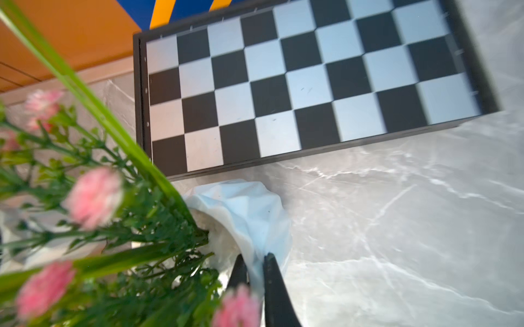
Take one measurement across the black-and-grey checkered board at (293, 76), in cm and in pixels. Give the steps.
Physical size: about 28.9 cm
Edge pixels: (150, 106), (455, 44)
Size in pixels = sqrt((455 - 150)^2 + (106 - 44)^2) = 311 px
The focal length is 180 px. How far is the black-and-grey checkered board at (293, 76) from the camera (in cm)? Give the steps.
Distance from the camera = focal length * physical size / size in pixels = 180 * 28.9 / 311 = 16.7 cm
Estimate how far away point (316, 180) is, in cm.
19.4
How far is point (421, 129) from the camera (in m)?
0.160
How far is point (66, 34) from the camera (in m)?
0.230
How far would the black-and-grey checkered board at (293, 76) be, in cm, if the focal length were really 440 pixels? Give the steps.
Distance from the camera = focal length * physical size / size in pixels = 440 * 28.9 / 311 = 40.9 cm
